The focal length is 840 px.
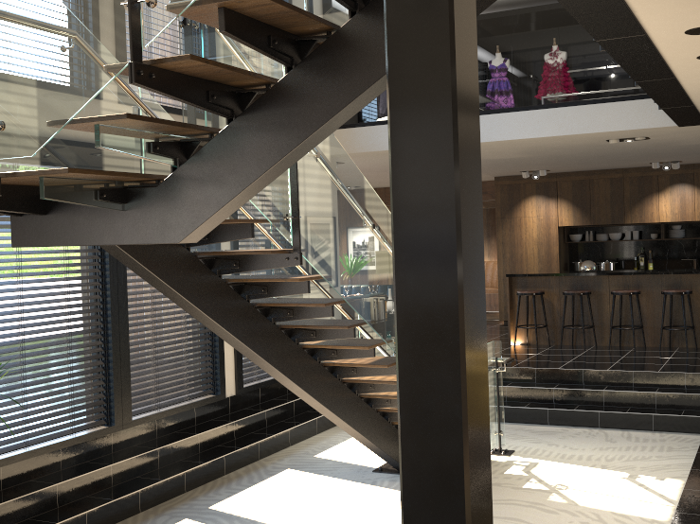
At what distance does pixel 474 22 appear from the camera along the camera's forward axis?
2058 mm

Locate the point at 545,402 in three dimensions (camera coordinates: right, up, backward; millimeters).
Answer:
(2241, -1616, -9554)

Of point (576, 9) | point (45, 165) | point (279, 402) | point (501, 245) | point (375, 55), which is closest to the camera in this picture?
point (375, 55)

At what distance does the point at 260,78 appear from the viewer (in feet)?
10.6

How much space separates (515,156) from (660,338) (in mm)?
3138

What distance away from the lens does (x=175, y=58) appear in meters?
2.89

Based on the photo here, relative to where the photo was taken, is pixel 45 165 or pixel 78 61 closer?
pixel 78 61

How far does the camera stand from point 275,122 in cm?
328

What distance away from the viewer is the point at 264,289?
533 centimetres

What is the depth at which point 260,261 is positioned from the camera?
16.4 ft

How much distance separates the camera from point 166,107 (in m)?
8.02

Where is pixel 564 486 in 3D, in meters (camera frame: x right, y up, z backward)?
(1.79, -1.88, -6.96)

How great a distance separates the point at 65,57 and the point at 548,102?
2688 cm

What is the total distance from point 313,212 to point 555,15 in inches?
1188

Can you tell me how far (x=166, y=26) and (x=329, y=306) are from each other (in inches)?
112

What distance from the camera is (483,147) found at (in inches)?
406

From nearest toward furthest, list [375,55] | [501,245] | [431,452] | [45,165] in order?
[431,452]
[375,55]
[45,165]
[501,245]

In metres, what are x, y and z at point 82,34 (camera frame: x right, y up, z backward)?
(-0.95, 0.82, -3.06)

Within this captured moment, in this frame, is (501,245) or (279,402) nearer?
(279,402)

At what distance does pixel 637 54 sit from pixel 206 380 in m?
5.35

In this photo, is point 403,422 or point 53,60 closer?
point 403,422

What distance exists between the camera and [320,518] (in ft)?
21.2

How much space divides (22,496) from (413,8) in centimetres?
540
